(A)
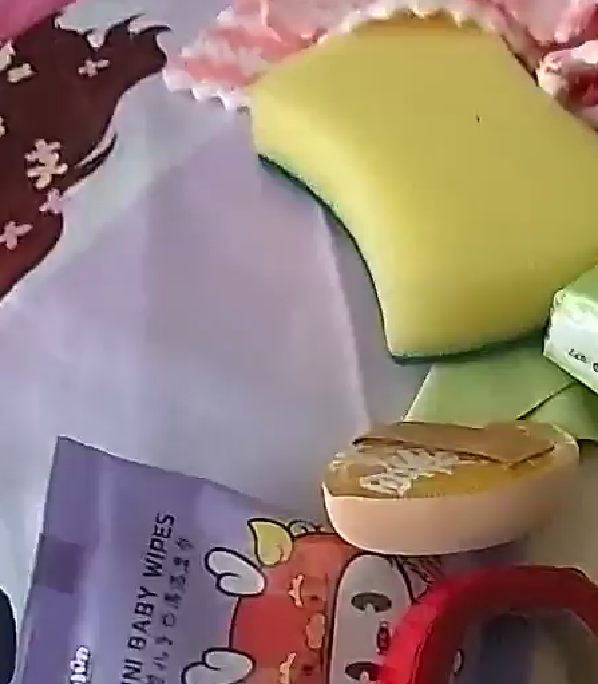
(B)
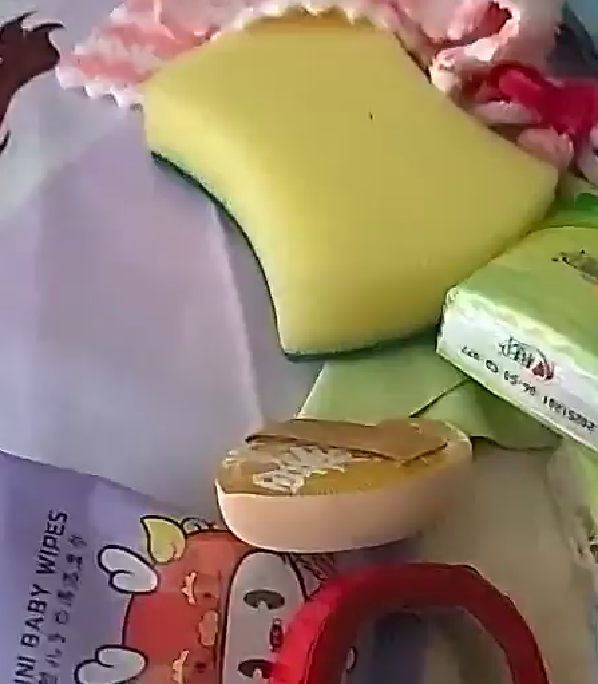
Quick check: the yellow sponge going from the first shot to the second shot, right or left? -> left
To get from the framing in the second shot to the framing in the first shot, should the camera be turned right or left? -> left
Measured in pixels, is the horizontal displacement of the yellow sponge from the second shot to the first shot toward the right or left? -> right
